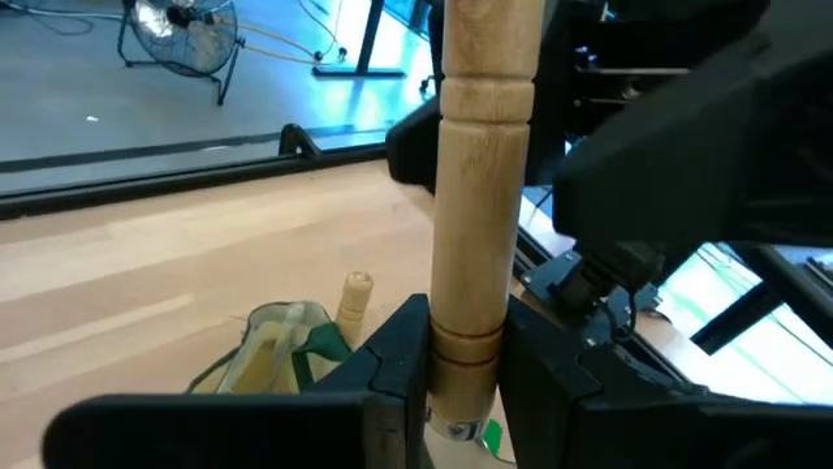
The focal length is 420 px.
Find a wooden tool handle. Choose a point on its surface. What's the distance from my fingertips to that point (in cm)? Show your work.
Where the fingertips would meet: at (459, 312), depth ≈ 11.0 cm
Wooden tool handle: at (492, 26), depth ≈ 6.3 cm
Ahead = object depth - fingertip depth = 6.3 - 11.0 = -4.7 cm
Right of the fingertips ≈ 0.1 cm
Down from the fingertips ≈ -5.1 cm
Straight-line distance = √(ahead² + right² + down²) = √((-4.7)² + 0.1² + (-5.1)²) = 6.9 cm
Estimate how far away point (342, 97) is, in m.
2.779
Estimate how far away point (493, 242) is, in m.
0.074
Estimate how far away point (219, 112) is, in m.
2.174
